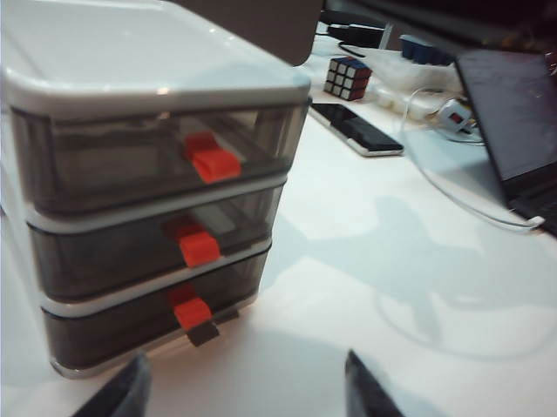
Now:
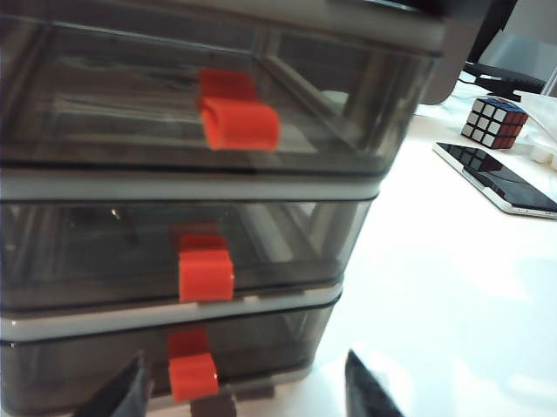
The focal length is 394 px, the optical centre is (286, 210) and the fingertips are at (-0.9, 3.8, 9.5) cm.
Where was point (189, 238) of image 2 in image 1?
[181, 229]
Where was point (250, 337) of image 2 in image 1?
[220, 282]
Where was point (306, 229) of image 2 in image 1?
[241, 207]
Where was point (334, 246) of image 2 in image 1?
[262, 215]
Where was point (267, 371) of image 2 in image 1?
[231, 301]
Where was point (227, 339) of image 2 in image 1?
[207, 286]
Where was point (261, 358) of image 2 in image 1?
[227, 294]
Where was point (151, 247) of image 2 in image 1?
[149, 240]
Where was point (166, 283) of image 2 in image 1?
[169, 259]
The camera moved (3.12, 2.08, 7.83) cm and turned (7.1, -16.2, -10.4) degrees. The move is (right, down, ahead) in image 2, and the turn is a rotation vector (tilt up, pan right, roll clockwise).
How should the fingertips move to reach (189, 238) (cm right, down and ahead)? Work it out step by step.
Same point in image 1: (181, 229)
Lens distortion: small
Corrected for the turn = (181, 229) rotated by (-7.1, 16.2, 10.4) degrees = (288, 268)
Shift in x = 288 - 189 = 99 px
Pixels from centre = 288 - 286 = 2 px
Depth = (focal length * move right - pixels from centre * move ahead) / shift = (394 * 3.12 - 2 * 7.83) / 99 = (1229.28 - 15.66) / 99 = 1213.62 / 99 = 12.3 cm
Right of the camera = (x - centre x) * depth / focal length = (189 - 286) * 12.3 / 394 = -3.0 cm
Down from the camera = (y - centre y) * depth / focal length = (238 - 210) * 12.3 / 394 = 0.9 cm
From the fingertips = (right, down, depth) - fingertips = (-3.0, 0.9, 12.3) - (-0.9, 3.8, 9.5) = (-2.1, -2.9, 2.8) cm
If I closed now, would that point be between the fingertips? no
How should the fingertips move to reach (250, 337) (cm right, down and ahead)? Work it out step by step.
Same point in image 1: (220, 282)
Lens distortion: small
Corrected for the turn = (220, 282) rotated by (-7.1, 16.2, 10.4) degrees = (315, 329)
Shift in x = 315 - 250 = 65 px
Pixels from centre = 315 - 286 = 29 px
Depth = (focal length * move right - pixels from centre * move ahead) / shift = (394 * 3.12 - 29 * 7.83) / 65 = (1229.28 - 227.07) / 65 = 1002.21 / 65 = 15.4 cm
Right of the camera = (x - centre x) * depth / focal length = (250 - 286) * 15.4 / 394 = -1.4 cm
Down from the camera = (y - centre y) * depth / focal length = (337 - 210) * 15.4 / 394 = 5.0 cm
From the fingertips = (right, down, depth) - fingertips = (-1.4, 5.0, 15.4) - (-0.9, 3.8, 9.5) = (-0.5, 1.2, 5.9) cm
If I closed now, would that point be between the fingertips? no
